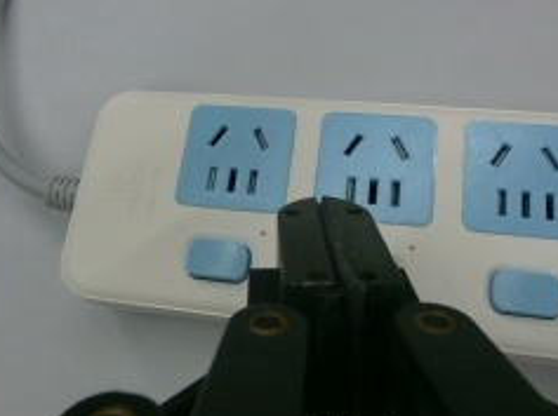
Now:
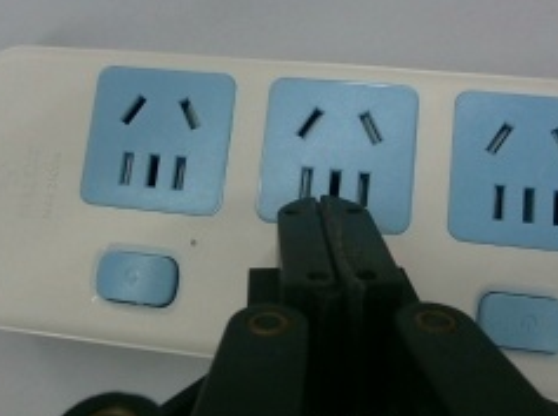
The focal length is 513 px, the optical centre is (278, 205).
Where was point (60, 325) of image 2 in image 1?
[156, 297]
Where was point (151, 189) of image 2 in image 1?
[231, 193]
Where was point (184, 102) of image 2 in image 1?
[257, 130]
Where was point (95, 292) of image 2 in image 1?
[184, 271]
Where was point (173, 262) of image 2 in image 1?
[246, 248]
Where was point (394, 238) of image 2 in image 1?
[418, 230]
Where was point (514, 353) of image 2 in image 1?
[520, 319]
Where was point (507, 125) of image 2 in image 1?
[506, 145]
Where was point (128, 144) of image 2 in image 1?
[213, 161]
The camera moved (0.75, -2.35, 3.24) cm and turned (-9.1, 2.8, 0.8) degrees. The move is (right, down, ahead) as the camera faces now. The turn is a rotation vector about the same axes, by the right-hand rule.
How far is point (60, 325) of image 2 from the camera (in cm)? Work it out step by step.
Same point in image 1: (156, 297)
Lens distortion: small
Corrected for the turn = (156, 297) rotated by (9.1, -2.8, -0.8) degrees = (132, 217)
Shift in y = 217 - 325 = -108 px
Pixels from centre = 217 - 205 = 12 px
Depth = (focal length * move down - pixels from centre * move ahead) / shift = (513 * (-2.35) - 12 * 3.24) / (-108) = (-1205.55 - 38.88) / (-108) = -1244.43 / (-108) = 11.5 cm
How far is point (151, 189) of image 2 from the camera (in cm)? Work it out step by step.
Same point in image 1: (231, 193)
Lens distortion: small
Corrected for the turn = (231, 193) rotated by (9.1, -2.8, -0.8) degrees = (204, 111)
Shift in y = 111 - 189 = -78 px
Pixels from centre = 111 - 205 = -94 px
Depth = (focal length * move down - pixels from centre * move ahead) / shift = (513 * (-2.35) - (-94) * 3.24) / (-78) = (-1205.55 - (-304.56)) / (-78) = -900.99 / (-78) = 11.6 cm
